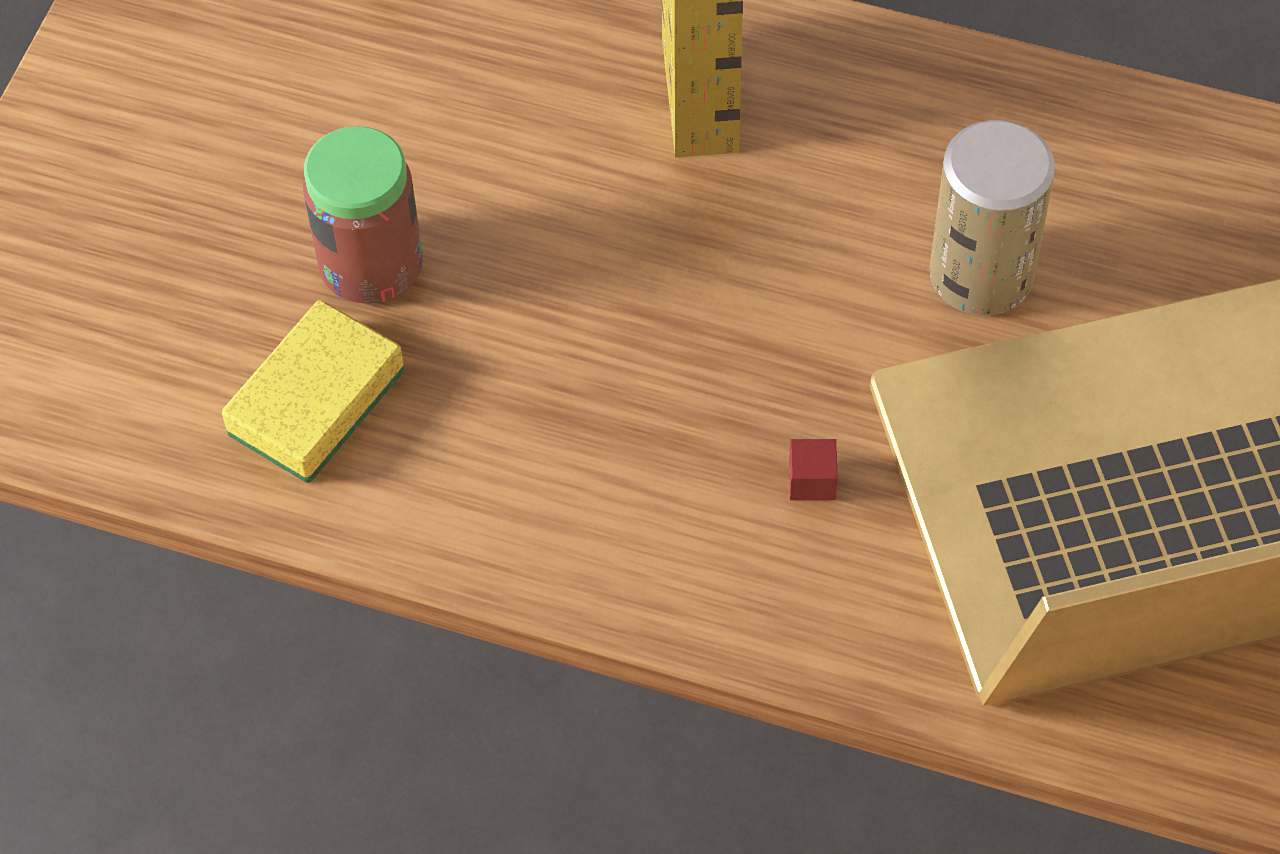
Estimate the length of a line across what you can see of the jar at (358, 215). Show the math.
Physical size ≈ 6.5 cm
Edge pixels: (310, 225), (415, 204)
Apparent size = √((415 − 310)² + (225 − 204)²) = 107 px
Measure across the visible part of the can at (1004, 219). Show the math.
Physical size ≈ 6.5 cm
Edge pixels: (937, 210), (1044, 225)
Apparent size = √((1044 − 937)² + (225 − 210)²) = 108 px
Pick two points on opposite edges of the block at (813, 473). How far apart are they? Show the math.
Physical size ≈ 3.6 cm
Edge pixels: (813, 439), (813, 499)
Apparent size = 499 − 439 = 60 px
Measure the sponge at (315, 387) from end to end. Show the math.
Physical size ≈ 10.3 cm
Edge pixels: (260, 454), (367, 326)
Apparent size = √((367 − 260)² + (454 − 326)²) = 167 px
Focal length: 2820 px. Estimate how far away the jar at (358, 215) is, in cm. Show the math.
Distance from the camera = focal length × physical size / apparent size = 2820 × 6.5 / 107 = 171.3 cm
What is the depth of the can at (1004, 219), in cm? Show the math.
Distance from the camera = focal length × physical size / apparent size = 2820 × 6.5 / 108 = 169.7 cm
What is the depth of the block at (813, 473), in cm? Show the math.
Distance from the camera = focal length × physical size / apparent size = 2820 × 3.6 / 60 = 169.2 cm
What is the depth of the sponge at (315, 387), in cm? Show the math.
Distance from the camera = focal length × physical size / apparent size = 2820 × 10.3 / 167 = 173.9 cm
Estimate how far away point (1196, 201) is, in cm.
180.6
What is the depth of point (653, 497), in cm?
170.0
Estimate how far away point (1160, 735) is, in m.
1.615
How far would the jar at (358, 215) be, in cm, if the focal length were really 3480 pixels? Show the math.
Distance from the camera = focal length × physical size / apparent size = 3480 × 6.5 / 107 = 211.4 cm
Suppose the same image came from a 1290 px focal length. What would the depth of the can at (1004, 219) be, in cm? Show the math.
Distance from the camera = focal length × physical size / apparent size = 1290 × 6.5 / 108 = 77.6 cm
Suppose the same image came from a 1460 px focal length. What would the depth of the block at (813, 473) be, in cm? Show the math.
Distance from the camera = focal length × physical size / apparent size = 1460 × 3.6 / 60 = 87.6 cm
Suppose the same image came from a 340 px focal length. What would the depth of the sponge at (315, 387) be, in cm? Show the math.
Distance from the camera = focal length × physical size / apparent size = 340 × 10.3 / 167 = 21.0 cm
